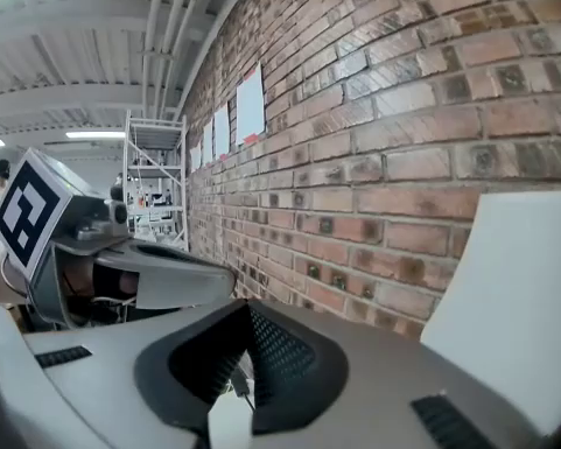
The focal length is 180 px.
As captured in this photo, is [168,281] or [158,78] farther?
[158,78]

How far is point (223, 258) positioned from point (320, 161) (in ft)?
2.465

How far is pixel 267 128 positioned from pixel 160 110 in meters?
2.667

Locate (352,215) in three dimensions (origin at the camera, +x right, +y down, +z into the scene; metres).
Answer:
(0.153, -0.018, 0.369)

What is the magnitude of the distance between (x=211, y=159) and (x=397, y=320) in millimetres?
1103

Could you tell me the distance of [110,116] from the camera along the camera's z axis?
6.415 feet

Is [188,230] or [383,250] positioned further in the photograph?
[188,230]

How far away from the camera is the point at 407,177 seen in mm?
276

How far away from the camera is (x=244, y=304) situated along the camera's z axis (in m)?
0.103

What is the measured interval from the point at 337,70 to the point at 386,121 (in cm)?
18.1

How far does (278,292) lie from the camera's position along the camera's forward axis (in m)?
0.585

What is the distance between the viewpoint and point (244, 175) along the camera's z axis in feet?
2.259

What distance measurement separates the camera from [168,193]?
182.1cm

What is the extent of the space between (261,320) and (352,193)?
33.5 cm

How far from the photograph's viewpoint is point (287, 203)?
51.7 centimetres

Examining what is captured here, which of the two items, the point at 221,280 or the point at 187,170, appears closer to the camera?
the point at 221,280

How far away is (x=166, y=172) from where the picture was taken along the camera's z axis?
4.557ft

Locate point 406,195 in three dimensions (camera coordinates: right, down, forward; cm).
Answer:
(22.3, -4.6, 28.3)

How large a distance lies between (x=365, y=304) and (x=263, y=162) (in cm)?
51.1

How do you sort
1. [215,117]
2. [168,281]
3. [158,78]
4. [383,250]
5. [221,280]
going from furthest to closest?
[158,78] → [215,117] → [383,250] → [221,280] → [168,281]

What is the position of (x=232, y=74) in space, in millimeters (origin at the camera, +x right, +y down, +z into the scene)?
(-215, -764, 684)

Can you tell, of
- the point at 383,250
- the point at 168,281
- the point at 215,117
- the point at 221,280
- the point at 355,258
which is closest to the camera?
the point at 168,281

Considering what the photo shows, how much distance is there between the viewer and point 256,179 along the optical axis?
630 mm
